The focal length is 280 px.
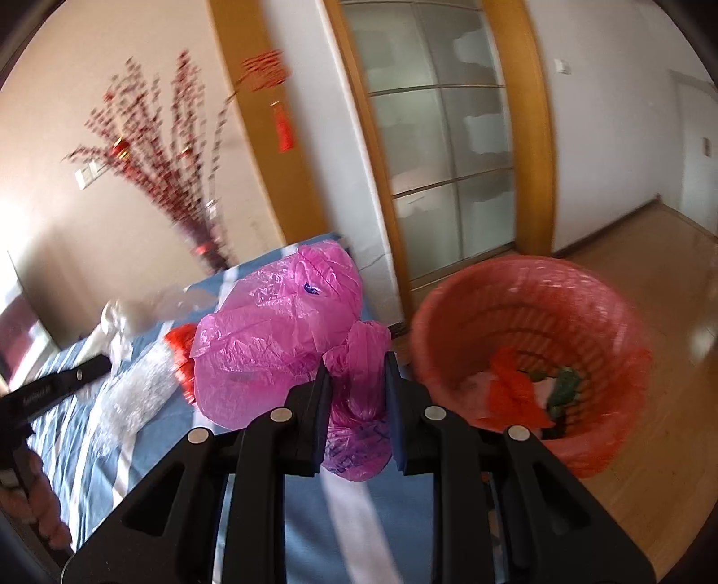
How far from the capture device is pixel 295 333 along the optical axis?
13.6 centimetres

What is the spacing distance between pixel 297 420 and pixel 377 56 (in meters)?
1.366

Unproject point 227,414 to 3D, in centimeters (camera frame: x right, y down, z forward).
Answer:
(-7.1, 6.6, 12.8)

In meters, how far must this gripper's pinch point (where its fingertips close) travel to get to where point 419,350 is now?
0.151

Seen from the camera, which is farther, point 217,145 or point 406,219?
point 406,219

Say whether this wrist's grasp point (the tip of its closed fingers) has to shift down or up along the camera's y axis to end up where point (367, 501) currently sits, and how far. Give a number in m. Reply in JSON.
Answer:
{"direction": "down", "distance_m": 0.107}

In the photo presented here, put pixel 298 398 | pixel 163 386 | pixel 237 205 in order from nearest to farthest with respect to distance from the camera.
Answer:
pixel 298 398, pixel 163 386, pixel 237 205

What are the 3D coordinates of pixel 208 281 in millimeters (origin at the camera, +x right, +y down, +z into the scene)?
(-317, -23, 527)

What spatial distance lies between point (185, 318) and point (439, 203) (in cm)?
129.6

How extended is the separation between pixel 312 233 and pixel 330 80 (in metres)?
0.541

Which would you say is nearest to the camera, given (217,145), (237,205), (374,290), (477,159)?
(217,145)

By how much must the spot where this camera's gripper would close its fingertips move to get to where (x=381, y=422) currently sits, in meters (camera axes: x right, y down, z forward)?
(0.009, 0.020, -0.019)

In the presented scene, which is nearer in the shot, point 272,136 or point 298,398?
point 298,398

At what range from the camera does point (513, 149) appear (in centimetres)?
125.8

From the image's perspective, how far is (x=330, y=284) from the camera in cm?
15.1

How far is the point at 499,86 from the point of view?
3.504 ft

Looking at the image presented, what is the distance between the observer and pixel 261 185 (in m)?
0.818

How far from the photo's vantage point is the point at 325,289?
0.151m

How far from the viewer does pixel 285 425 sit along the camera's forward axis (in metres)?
0.072

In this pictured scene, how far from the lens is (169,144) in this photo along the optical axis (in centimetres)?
41.0

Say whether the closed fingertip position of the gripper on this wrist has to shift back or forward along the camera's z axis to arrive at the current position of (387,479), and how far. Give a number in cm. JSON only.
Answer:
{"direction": "forward", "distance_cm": 3.3}

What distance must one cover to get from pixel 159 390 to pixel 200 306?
0.199 m

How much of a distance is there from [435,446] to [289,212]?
2.971 ft

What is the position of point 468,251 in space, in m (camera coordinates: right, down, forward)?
(0.668, -0.244, 1.575)

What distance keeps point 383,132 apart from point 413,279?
32.14 inches

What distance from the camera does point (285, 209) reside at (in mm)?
871

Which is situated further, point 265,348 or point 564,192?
point 564,192
